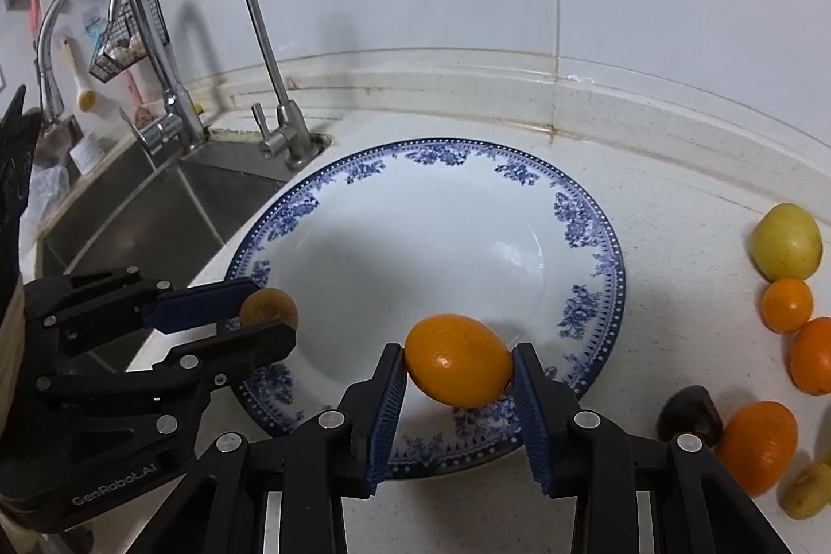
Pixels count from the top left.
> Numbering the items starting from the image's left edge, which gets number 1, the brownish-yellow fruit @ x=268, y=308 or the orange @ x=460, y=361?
The brownish-yellow fruit.
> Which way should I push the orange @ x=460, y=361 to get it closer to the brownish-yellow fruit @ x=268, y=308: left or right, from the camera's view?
Left.
